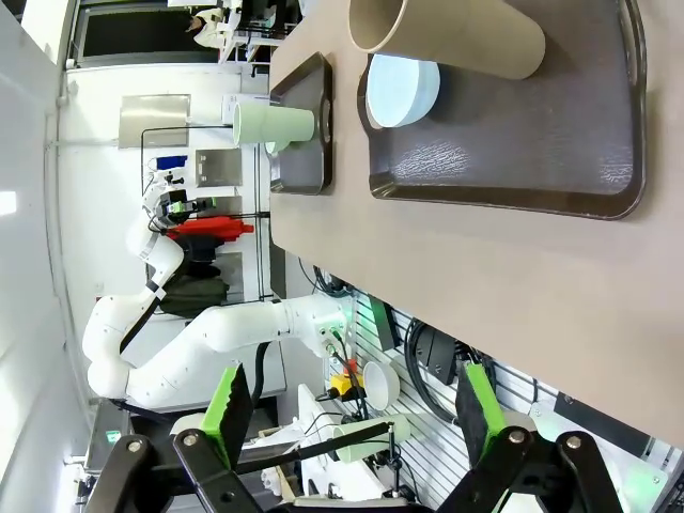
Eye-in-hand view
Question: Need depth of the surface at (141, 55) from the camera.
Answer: Looks like 345.9cm.

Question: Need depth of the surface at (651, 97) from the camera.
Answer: Looks like 20.1cm.

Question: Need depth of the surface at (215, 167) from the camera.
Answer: Looks like 410.3cm.

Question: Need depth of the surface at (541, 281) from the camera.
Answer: Looks like 32.8cm.

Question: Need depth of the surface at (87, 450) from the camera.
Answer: Looks like 354.0cm.

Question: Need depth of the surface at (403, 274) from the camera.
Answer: Looks like 53.6cm.

